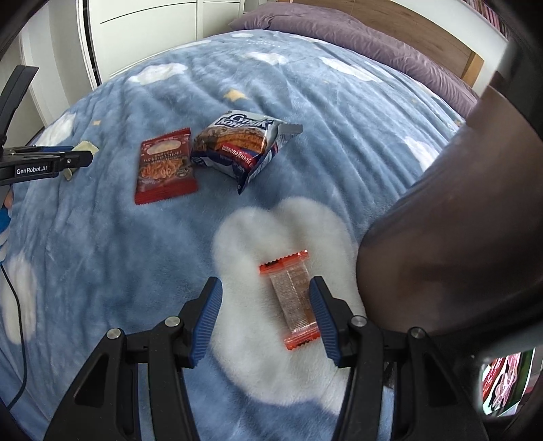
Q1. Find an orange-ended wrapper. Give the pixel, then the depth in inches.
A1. x=293, y=301, 5 in

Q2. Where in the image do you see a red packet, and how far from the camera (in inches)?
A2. x=167, y=165, 7 in

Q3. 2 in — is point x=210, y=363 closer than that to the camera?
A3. nope

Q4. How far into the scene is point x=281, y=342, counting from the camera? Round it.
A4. around 5 in

